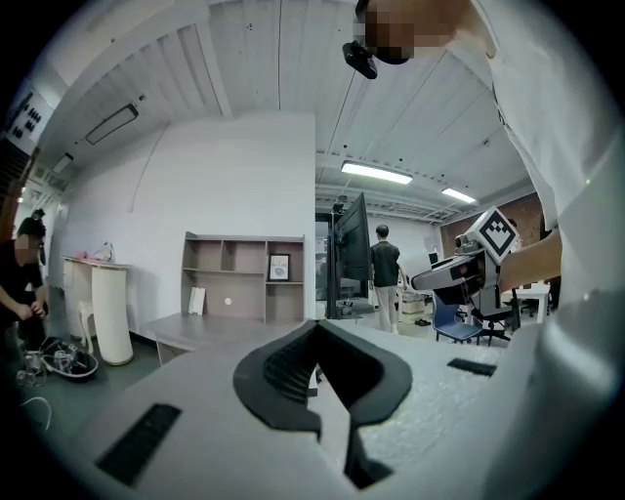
Question: Is the camera closer to the spot at [283, 218] than to the desk located at [200, 330]? Write 1 for yes and 0 for no.
Answer: 0

Question: Looking at this photo, what's the depth of the spot at [282, 128]?
Answer: It's roughly 51.8 in from the lens.

Question: does the spot at [325, 127] exceed 100 in in distance from the camera
Write 1 for yes and 0 for no.
Answer: 0

Question: Guess how far the spot at [194, 257] is from the lens.
Answer: I'd say 38.5 in.

Question: Relative to the camera, is the spot at [189, 327] farther off than the spot at [197, 212]? Write 1 for yes and 0 for no.
Answer: 0

